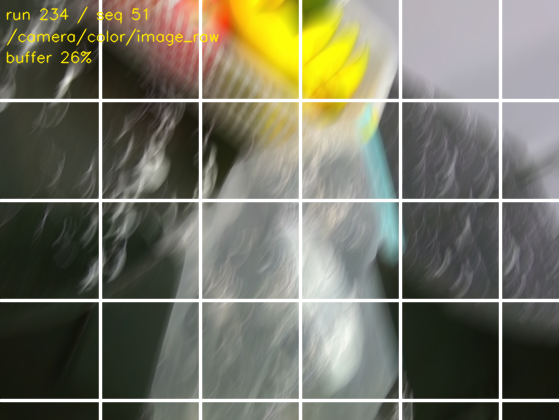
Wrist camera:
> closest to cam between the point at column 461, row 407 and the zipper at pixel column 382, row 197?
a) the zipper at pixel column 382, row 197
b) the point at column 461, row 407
b) the point at column 461, row 407
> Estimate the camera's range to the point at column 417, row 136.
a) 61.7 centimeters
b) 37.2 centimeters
a) 61.7 centimeters
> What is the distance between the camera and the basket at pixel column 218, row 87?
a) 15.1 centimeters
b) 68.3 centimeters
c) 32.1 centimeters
c) 32.1 centimeters
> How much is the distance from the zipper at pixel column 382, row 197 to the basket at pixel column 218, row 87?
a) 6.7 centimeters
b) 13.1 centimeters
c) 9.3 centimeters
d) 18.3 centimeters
d) 18.3 centimeters
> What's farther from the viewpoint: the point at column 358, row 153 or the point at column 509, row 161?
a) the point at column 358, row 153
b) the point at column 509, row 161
b) the point at column 509, row 161
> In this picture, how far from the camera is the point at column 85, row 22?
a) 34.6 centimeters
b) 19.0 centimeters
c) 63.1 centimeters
a) 34.6 centimeters
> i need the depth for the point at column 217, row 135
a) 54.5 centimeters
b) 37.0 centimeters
b) 37.0 centimeters
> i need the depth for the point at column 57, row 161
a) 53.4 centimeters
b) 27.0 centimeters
b) 27.0 centimeters
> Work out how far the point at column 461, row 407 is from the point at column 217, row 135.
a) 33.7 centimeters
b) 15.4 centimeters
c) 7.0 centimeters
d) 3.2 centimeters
a) 33.7 centimeters
